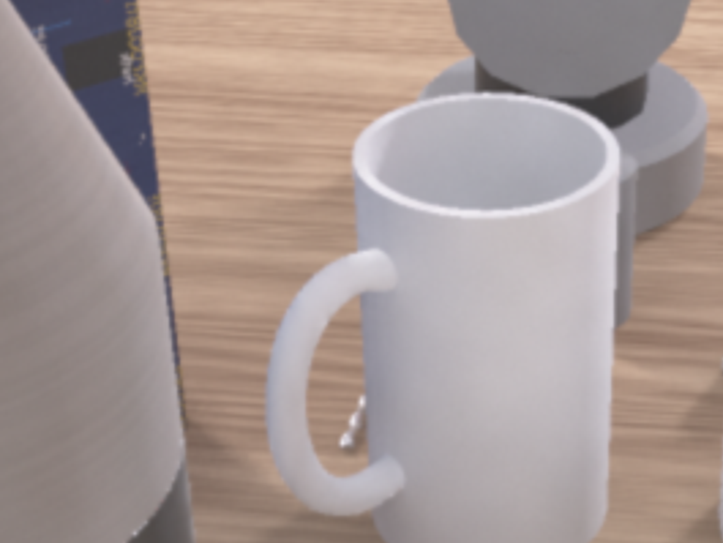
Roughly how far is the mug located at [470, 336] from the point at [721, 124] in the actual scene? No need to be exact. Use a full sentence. The mug located at [470, 336] and the point at [721, 124] are 0.30 m apart.
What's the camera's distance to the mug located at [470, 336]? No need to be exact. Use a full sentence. The distance between the camera and the mug located at [470, 336] comes out to 0.42 m.
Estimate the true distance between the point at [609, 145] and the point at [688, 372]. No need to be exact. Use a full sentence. From the point at [609, 145] to the point at [688, 372] it is 0.13 m.
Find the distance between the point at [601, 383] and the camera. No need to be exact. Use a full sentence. The distance from the camera to the point at [601, 383] is 0.45 m.
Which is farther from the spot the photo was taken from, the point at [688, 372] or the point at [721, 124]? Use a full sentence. Given the point at [688, 372] and the point at [721, 124], the farther one from the lens is the point at [721, 124].
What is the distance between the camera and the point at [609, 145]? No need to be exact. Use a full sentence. From the viewpoint of this photo, the point at [609, 145] is 0.43 m away.
